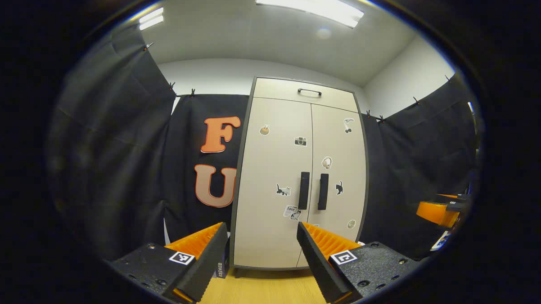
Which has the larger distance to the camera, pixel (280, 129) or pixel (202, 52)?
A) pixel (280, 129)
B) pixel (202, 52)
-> B
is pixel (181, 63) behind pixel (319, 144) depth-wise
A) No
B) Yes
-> B
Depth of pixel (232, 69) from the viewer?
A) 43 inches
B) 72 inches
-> B
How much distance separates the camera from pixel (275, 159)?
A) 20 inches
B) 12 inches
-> A
